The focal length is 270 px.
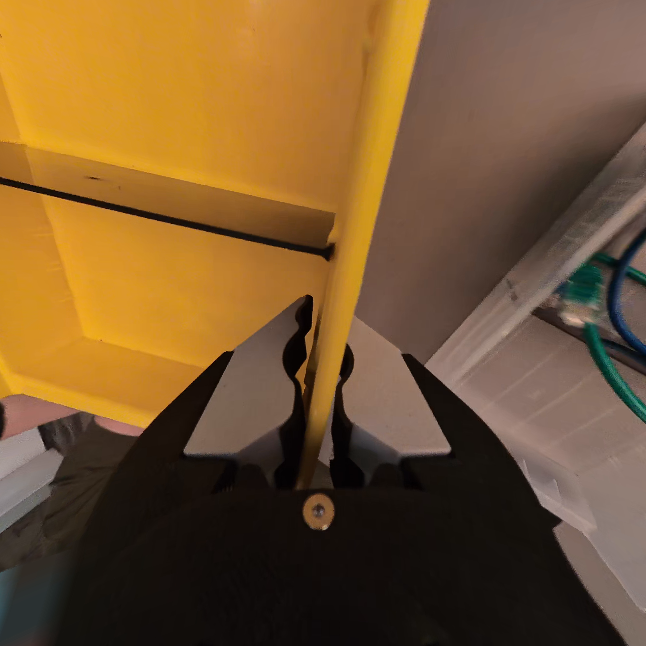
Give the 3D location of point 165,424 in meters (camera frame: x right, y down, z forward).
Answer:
(-0.042, 0.027, 0.072)

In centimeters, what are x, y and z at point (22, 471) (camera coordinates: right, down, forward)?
(-374.1, 184.9, 337.3)

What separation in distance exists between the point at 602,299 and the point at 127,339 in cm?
36.7

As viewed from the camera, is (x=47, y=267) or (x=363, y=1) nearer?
(x=363, y=1)

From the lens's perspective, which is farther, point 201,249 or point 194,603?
point 201,249

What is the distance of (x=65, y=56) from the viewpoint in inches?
4.99

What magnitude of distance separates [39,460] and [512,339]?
5.358 m

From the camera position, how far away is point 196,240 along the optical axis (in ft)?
0.522

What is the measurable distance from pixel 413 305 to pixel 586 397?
0.565ft

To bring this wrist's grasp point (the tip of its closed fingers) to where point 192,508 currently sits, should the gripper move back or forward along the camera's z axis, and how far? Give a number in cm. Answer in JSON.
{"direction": "back", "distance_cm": 10.3}

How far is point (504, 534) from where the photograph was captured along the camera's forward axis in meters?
0.051

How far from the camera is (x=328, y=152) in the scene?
127 mm

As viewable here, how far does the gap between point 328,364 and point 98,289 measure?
19.3 centimetres

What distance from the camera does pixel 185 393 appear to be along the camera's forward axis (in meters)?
0.081

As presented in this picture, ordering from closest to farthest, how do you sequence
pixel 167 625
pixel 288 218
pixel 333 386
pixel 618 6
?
1. pixel 167 625
2. pixel 333 386
3. pixel 288 218
4. pixel 618 6

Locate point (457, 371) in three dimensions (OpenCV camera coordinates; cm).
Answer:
(8.9, 3.2, 17.9)

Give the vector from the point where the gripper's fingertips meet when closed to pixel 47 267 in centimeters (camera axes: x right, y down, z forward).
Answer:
(-17.8, -2.5, 2.2)

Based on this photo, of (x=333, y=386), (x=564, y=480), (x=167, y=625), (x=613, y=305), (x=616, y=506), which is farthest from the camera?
(x=564, y=480)

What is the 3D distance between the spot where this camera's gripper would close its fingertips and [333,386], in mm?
74

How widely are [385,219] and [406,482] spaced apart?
23.1 centimetres

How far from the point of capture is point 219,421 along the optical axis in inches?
2.83

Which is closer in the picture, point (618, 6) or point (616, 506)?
point (618, 6)

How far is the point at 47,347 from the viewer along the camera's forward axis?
0.190 metres

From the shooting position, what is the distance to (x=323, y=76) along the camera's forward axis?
0.114m

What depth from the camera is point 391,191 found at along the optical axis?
0.774ft

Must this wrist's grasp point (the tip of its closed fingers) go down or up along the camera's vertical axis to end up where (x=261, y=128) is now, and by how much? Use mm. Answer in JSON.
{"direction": "up", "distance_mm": 80}

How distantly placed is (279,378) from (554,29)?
0.262m
